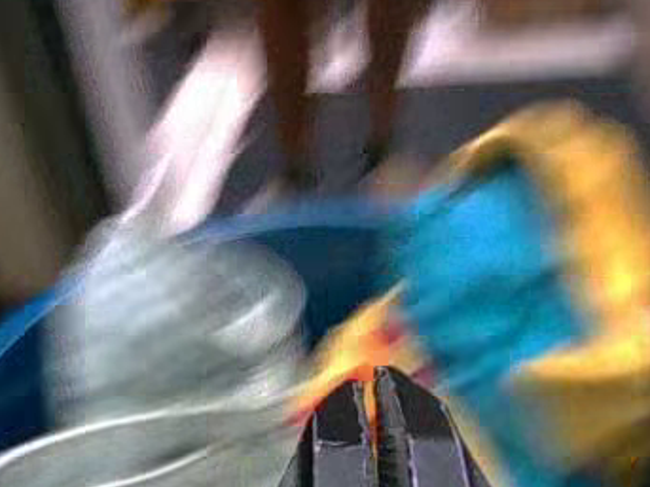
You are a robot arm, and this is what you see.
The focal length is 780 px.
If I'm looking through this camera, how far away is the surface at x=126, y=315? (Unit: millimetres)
around 305 millimetres
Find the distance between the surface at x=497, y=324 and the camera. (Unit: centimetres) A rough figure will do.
around 33 centimetres
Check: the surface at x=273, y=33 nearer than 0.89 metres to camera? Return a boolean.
false
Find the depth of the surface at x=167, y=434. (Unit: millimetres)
around 272 millimetres
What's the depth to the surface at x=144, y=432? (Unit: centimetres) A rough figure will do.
around 27 centimetres
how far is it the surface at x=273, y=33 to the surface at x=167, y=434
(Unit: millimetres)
around 988 millimetres
